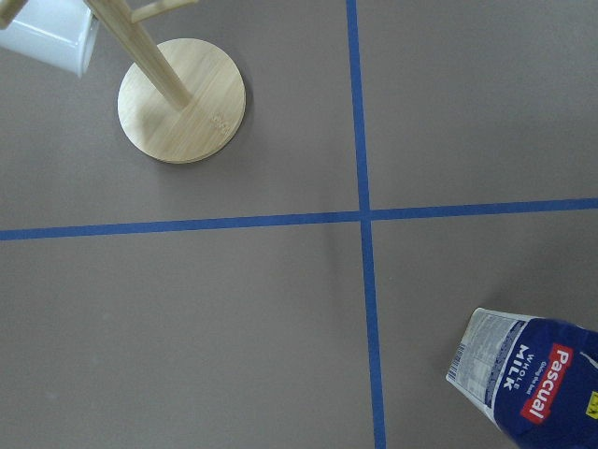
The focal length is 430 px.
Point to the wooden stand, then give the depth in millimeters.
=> [181, 98], 405 millimetres
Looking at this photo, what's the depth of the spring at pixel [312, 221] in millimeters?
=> I don't see a spring.
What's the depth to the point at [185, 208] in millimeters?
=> The distance between the lens and the point at [185, 208] is 420 millimetres.
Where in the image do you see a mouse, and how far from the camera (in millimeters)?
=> I can't answer that: there isn't a mouse in the photo.
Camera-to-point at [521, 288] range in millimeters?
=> The image puts the point at [521, 288] at a depth of 391 millimetres.
